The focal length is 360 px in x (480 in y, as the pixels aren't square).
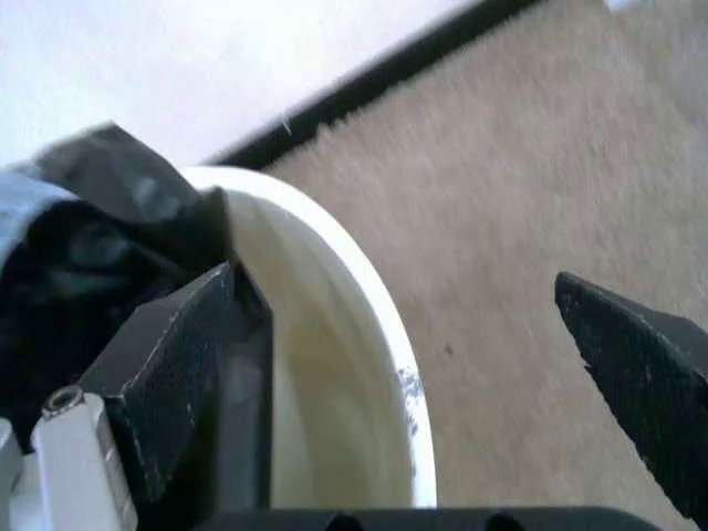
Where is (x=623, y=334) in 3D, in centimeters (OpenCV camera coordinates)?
(6.7, 1.2, 8.7)

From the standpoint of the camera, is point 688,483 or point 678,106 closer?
point 688,483

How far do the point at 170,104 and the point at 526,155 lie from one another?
0.46 meters

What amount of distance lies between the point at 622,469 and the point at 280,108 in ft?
1.68

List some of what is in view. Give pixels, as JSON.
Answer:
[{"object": "bag", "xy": [99, 210]}]

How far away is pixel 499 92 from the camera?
0.51m

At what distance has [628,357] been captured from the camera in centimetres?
8.5

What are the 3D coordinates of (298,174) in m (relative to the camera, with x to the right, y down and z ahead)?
(-0.080, -0.106, 0.544)

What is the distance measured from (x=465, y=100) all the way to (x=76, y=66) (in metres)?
0.48

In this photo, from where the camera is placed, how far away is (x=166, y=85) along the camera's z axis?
1.413 feet

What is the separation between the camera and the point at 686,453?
0.07 m

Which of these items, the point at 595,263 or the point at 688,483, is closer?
the point at 688,483

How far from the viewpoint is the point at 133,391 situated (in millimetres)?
70

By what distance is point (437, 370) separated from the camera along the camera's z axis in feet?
1.37

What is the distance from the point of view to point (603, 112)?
1.527 ft

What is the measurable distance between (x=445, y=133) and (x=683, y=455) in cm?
47.3

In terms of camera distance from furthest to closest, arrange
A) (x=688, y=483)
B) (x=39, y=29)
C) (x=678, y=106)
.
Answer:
1. (x=678, y=106)
2. (x=39, y=29)
3. (x=688, y=483)

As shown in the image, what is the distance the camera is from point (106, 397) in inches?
2.68
